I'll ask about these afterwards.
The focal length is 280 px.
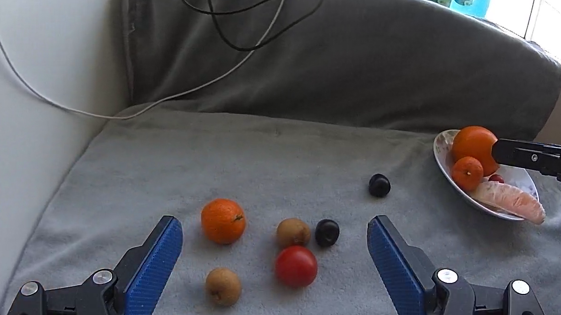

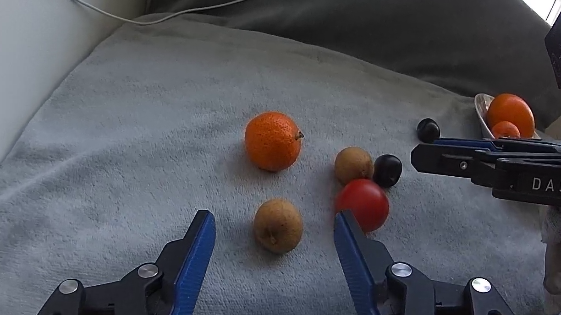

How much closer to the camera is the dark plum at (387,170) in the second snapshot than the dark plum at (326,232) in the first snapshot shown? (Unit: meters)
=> 0.036 m.
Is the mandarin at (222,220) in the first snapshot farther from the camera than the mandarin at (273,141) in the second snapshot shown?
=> Yes.
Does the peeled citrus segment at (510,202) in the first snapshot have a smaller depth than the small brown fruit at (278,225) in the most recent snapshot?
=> No.
